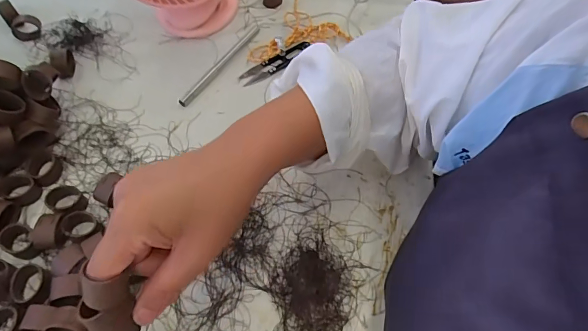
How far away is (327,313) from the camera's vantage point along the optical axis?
323 millimetres

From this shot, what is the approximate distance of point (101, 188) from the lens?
0.358 m

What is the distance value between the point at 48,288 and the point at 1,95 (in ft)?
0.605

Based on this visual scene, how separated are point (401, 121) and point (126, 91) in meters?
0.309

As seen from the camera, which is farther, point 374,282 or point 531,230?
point 374,282

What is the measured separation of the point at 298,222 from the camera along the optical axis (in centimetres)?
36.9

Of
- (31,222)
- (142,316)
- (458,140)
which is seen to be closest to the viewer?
(142,316)

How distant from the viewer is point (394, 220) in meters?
0.376

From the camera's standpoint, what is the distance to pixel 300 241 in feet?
1.178

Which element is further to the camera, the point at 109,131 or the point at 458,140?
the point at 109,131

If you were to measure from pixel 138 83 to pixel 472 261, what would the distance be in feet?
1.293

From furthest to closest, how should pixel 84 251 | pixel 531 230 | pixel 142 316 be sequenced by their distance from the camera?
pixel 84 251
pixel 142 316
pixel 531 230

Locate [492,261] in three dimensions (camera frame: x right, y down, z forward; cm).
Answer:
(10.4, 5.0, 20.3)

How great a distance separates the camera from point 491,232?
211 millimetres

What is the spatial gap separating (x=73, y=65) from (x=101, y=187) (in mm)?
174

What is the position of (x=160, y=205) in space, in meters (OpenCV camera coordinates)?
(-0.077, 0.023, 0.224)

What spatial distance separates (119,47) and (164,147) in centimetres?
15.5

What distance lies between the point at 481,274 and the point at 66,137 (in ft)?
1.323

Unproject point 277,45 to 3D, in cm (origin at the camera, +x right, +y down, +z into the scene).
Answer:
(-2.1, -15.1, 48.4)

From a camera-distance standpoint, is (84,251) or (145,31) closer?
(84,251)

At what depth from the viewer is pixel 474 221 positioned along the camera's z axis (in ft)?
0.734

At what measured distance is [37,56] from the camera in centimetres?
45.3

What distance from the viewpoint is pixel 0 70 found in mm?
347
